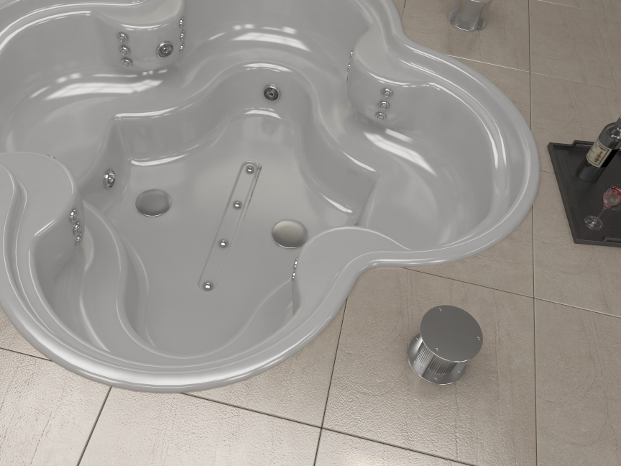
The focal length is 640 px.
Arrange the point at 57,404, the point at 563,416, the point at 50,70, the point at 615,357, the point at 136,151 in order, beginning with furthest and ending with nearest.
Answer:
the point at 136,151
the point at 50,70
the point at 615,357
the point at 563,416
the point at 57,404

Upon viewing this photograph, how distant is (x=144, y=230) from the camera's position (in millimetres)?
2539

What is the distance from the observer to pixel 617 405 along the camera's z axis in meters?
1.60

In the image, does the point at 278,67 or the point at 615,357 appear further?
the point at 278,67

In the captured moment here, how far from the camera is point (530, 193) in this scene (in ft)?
6.48

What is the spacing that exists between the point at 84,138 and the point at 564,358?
1.87m

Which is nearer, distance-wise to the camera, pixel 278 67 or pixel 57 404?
pixel 57 404

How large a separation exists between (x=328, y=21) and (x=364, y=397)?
1828 mm

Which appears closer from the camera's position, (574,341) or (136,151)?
(574,341)

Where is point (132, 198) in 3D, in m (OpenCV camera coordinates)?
(-0.74, -0.14, 2.63)

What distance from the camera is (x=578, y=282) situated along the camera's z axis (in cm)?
181

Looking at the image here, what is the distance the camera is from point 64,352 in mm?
1499

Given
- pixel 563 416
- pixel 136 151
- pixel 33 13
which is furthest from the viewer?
pixel 136 151

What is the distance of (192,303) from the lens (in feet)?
7.75

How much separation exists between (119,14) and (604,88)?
183 centimetres

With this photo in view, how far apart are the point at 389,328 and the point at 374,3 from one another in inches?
58.7

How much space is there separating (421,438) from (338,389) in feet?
0.72

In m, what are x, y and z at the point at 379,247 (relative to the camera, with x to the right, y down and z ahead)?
(0.20, 0.04, 1.87)

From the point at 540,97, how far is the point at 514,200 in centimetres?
51

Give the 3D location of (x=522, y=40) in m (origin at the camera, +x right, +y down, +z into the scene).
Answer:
(0.82, -0.74, 2.49)

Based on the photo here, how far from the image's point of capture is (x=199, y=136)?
9.24ft

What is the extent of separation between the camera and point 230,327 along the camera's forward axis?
7.62ft

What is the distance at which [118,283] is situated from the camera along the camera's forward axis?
2102mm
